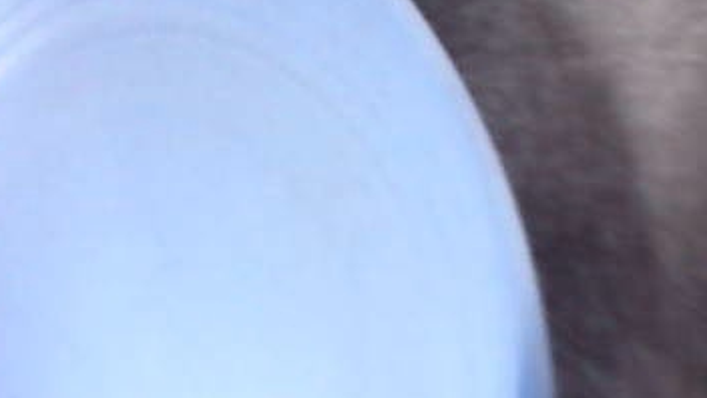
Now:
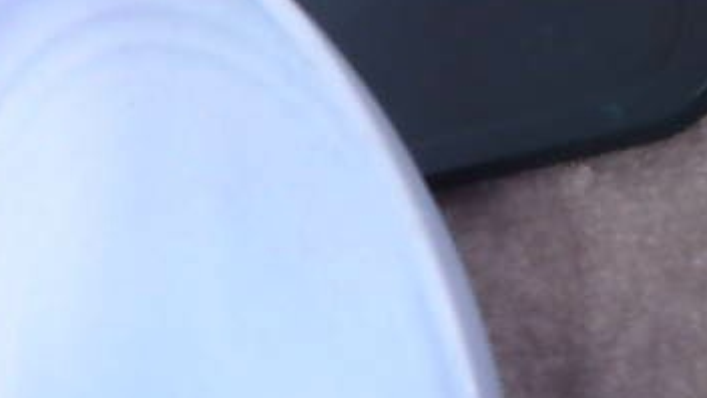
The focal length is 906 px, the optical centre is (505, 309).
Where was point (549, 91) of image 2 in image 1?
out of view
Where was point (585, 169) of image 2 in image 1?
out of view
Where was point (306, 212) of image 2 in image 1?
out of view
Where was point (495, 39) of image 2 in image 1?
out of view
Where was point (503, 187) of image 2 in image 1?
out of view
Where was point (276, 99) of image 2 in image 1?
out of view
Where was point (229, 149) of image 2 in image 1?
out of view
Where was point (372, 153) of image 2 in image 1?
moved
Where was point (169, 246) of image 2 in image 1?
out of view
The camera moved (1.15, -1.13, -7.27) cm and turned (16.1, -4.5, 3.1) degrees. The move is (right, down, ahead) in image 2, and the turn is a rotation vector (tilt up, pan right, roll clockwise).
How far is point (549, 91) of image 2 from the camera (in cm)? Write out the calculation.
Match in image 1: out of view, so can't triangulate
Estimated depth ≈ 23.2 cm
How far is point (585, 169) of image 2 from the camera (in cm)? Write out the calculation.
Match in image 1: out of view, so can't triangulate
Estimated depth ≈ 22.9 cm
